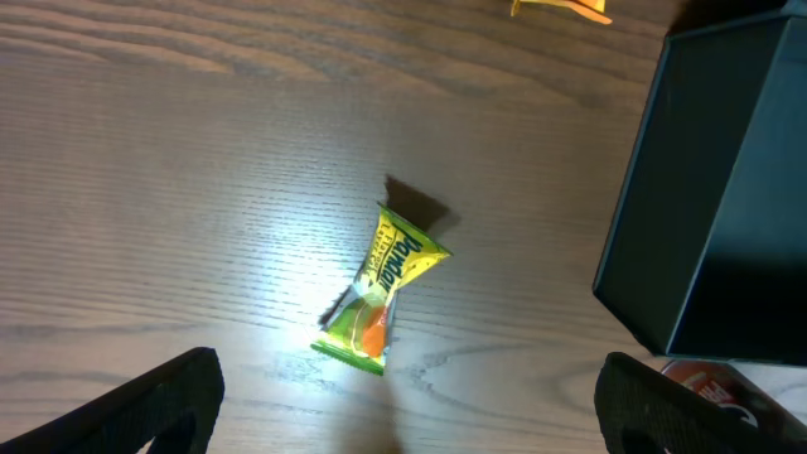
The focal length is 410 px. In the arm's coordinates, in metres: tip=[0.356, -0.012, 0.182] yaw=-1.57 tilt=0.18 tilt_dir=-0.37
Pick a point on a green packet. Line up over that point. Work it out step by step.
Green packet: pixel (405, 252)
Where the gripper would land: (387, 196)
Gap right in the image ≈ 0.011 m
Gap up in the image ≈ -0.028 m
Image right, in the arm's axes = (cos(yaw), sin(yaw)) = (cos(-1.57), sin(-1.57)) = (0.001, -1.000)
Image up, in the arm's axes = (-sin(yaw), cos(yaw)) = (1.000, 0.001)
Move = gap right · image right + gap up · image up = 0.011 · (0.001, -1.000) + (-0.028) · (1.000, 0.001) = (-0.028, -0.011) m
Target = tip + move = (0.356, -0.012) + (-0.028, -0.011) = (0.328, -0.023) m
Distance to move = √((-0.028)² + (-0.011)²) = 0.030 m
Lined up to begin with (within 0.02 m)? 0.030 ≥ 0.02, so no
